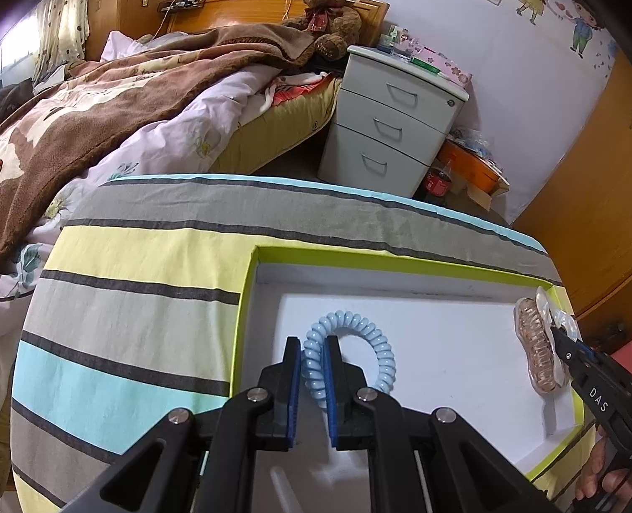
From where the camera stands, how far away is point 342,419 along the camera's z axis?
64 mm

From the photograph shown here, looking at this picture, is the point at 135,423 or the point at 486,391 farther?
the point at 486,391

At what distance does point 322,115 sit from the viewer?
779 mm

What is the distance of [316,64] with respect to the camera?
749 mm

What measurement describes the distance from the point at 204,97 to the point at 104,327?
467 millimetres

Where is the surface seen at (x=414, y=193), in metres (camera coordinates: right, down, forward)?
(0.411, -0.269, 1.005)

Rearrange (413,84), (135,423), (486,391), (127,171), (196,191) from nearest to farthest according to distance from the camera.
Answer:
1. (135,423)
2. (486,391)
3. (196,191)
4. (127,171)
5. (413,84)

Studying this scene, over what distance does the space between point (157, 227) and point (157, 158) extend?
23.0 centimetres

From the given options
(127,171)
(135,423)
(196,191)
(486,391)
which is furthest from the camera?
(127,171)

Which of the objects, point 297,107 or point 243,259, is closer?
point 243,259

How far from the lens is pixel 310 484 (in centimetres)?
8.6

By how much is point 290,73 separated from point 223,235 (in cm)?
79.2

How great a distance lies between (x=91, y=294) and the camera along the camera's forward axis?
4.62 inches

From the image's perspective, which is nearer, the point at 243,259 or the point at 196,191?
the point at 243,259

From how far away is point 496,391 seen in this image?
13.3cm

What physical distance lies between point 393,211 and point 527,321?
15.6cm

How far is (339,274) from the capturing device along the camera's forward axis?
145 mm

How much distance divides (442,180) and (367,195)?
850 millimetres

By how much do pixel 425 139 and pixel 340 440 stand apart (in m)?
0.888

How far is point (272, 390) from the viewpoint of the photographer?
77 millimetres

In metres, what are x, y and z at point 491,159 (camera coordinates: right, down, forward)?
(0.854, -0.492, 0.980)

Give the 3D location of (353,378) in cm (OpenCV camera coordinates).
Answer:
(1.4, 4.3, 8.4)

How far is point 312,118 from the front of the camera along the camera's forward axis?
73.9cm
